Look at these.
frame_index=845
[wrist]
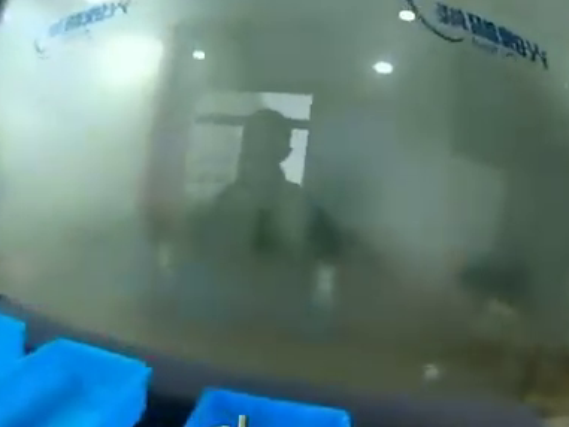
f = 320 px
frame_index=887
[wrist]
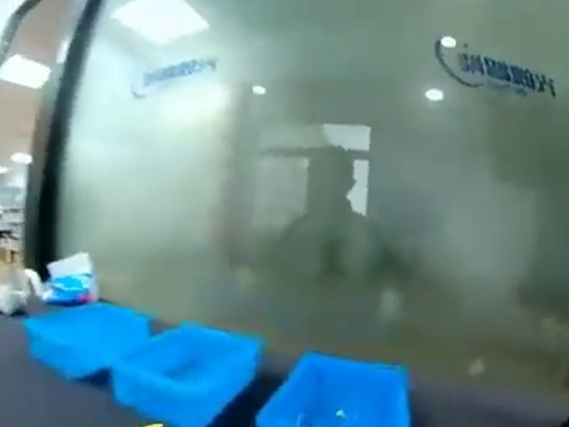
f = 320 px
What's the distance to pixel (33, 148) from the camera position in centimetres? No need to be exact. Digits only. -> 72
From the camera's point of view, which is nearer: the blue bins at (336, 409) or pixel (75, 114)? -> blue bins at (336, 409)
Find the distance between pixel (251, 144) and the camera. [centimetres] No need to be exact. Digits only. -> 55
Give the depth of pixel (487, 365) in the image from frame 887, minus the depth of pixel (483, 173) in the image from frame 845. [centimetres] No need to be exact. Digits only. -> 6
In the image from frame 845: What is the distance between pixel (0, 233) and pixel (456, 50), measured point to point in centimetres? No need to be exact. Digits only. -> 82
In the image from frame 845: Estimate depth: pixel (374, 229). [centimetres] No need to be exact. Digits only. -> 36
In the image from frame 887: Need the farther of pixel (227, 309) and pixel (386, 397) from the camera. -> pixel (227, 309)
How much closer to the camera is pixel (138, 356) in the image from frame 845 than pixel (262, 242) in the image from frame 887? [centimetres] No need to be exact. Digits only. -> 19
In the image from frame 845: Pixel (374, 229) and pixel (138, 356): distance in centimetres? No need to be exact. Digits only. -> 33
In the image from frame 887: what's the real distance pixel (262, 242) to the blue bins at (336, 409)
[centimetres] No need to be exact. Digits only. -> 30
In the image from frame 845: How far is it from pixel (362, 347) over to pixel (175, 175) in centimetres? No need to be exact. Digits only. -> 32
